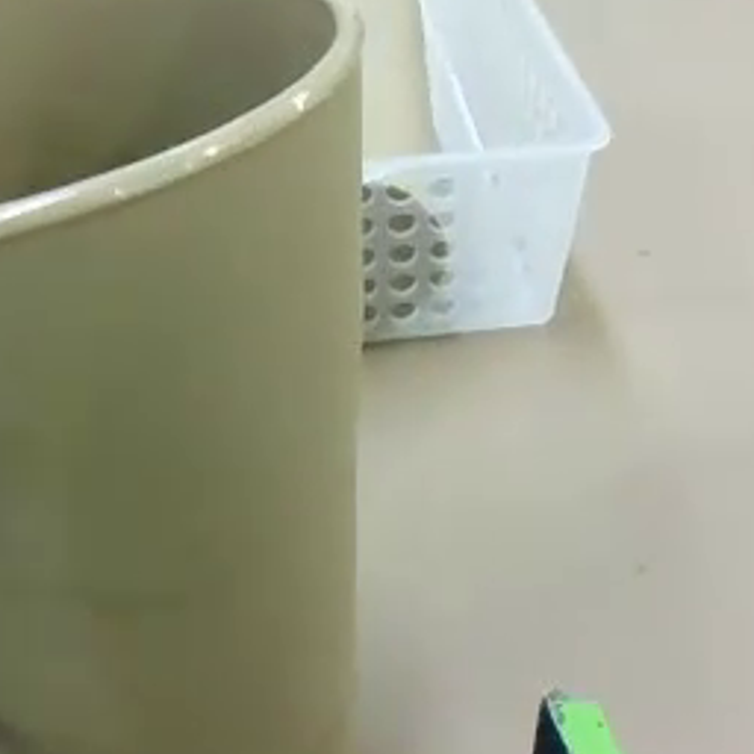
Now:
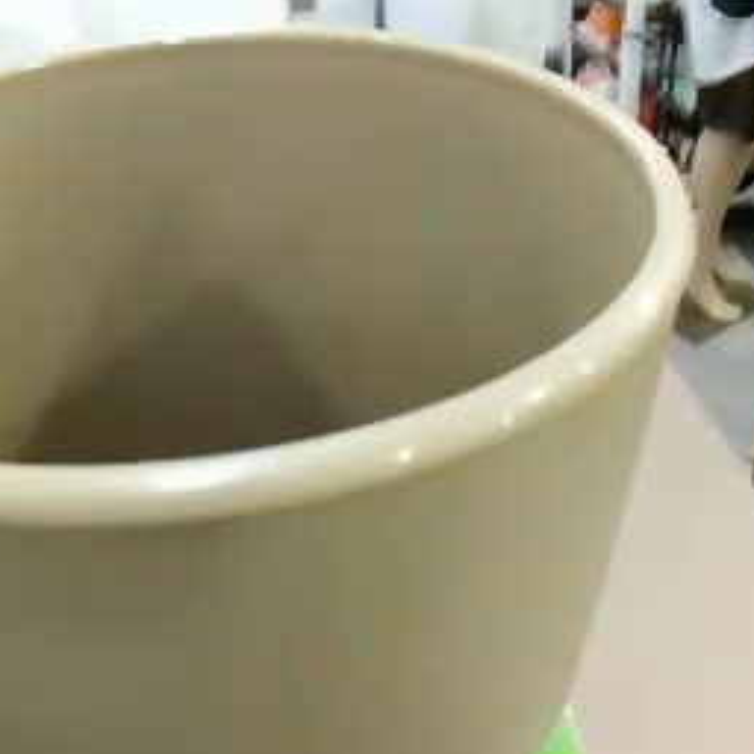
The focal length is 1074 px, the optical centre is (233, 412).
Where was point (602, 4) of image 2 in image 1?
out of view
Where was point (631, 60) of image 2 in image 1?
out of view
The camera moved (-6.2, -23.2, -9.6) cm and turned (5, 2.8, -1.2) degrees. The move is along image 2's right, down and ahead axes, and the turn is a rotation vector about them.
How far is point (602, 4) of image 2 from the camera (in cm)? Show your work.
Same point in image 1: out of view, so can't triangulate
Depth by eye ~ 302.7 cm
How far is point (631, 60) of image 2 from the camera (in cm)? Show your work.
Same point in image 1: out of view, so can't triangulate
Depth by eye ~ 272.0 cm
